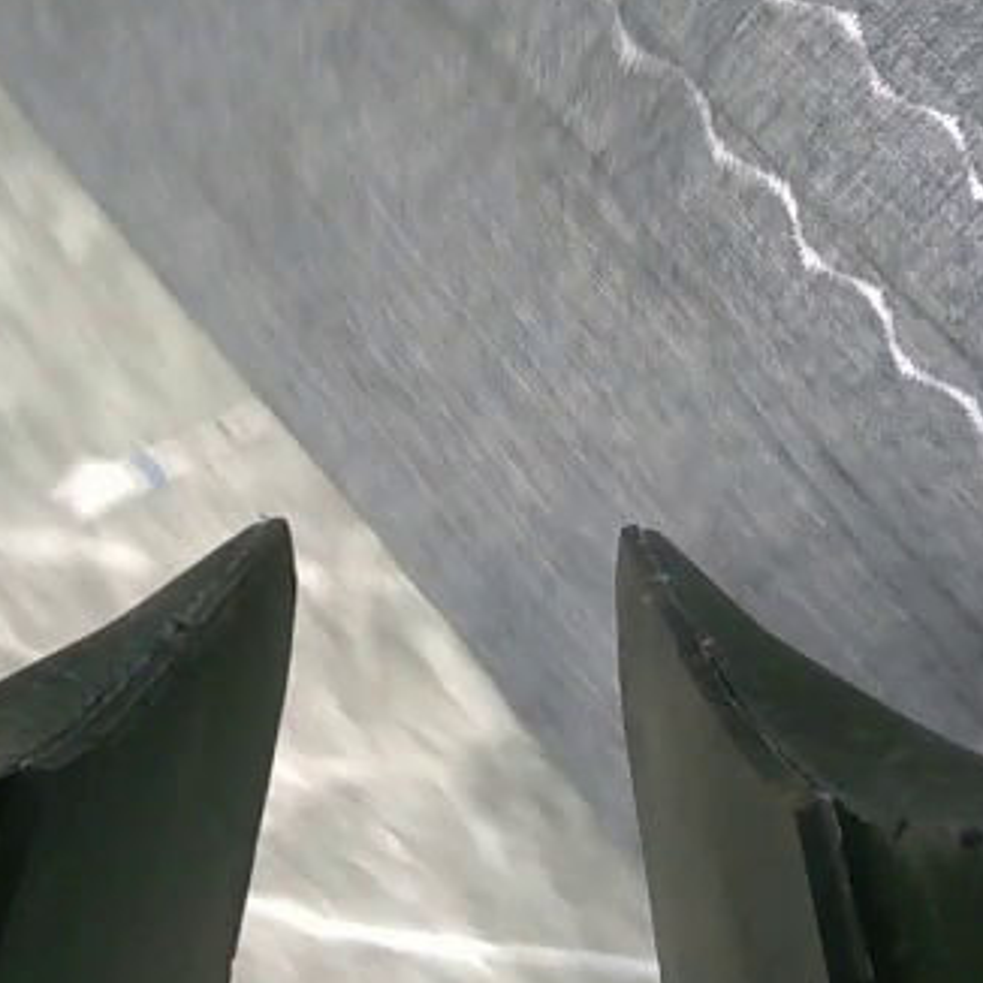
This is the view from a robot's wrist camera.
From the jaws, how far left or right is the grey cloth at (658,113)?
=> right: 3.5 cm
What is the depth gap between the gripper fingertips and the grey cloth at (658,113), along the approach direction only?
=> ~9.5 cm
